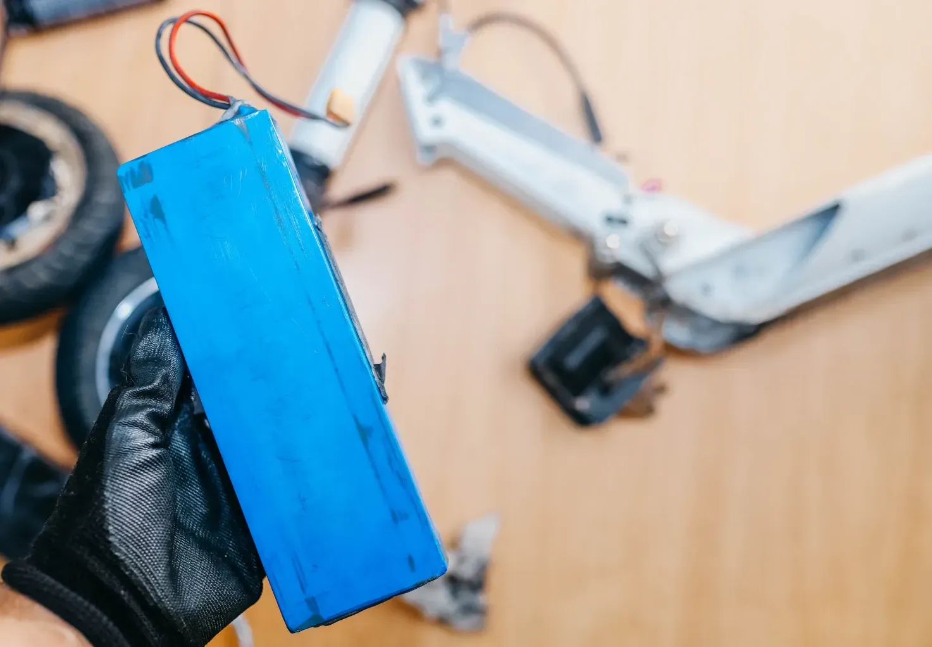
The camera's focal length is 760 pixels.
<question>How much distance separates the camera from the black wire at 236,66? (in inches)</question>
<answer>14.9 inches</answer>
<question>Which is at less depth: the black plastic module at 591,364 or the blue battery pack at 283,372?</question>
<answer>the blue battery pack</answer>
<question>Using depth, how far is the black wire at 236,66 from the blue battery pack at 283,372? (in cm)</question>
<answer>15.9 centimeters</answer>
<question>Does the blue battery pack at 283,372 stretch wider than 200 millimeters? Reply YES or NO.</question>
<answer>NO</answer>
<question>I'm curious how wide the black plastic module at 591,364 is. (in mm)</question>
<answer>80 millimeters</answer>
